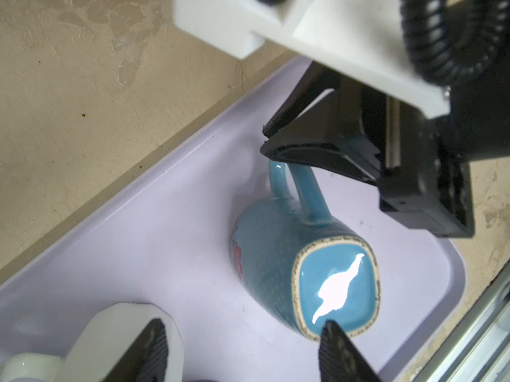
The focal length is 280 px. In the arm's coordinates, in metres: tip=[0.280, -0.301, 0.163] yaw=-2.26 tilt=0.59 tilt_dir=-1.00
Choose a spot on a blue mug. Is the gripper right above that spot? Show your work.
Blue mug: pixel (305, 265)
Spot straight below the gripper: (214, 258)
Gap right in the picture ≈ 0.034 m
Gap up in the picture ≈ 0.014 m (measured parallel to the ground, though from here the point appears below the landing spot)
Picture right, in the arm's axes = (cos(yaw), sin(yaw)) = (cos(-2.26), sin(-2.26)) = (-0.636, -0.772)
Picture up, in the arm's axes = (-sin(yaw), cos(yaw)) = (0.772, -0.636)
Move = gap right × picture right + gap up × picture up = 0.034 × (-0.636, -0.772) + 0.014 × (0.772, -0.636) = (-0.011, -0.035) m
Goal = tip + move = (0.280, -0.301) + (-0.011, -0.035) = (0.269, -0.336) m
Distance to move = √((-0.011)² + (-0.035)²) = 0.037 m
Lined up (within 0.02 m)? 0.037 ≥ 0.02, so no
